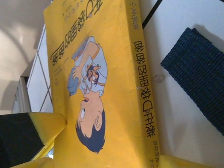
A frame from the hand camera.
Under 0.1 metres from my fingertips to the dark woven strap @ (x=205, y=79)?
Yes
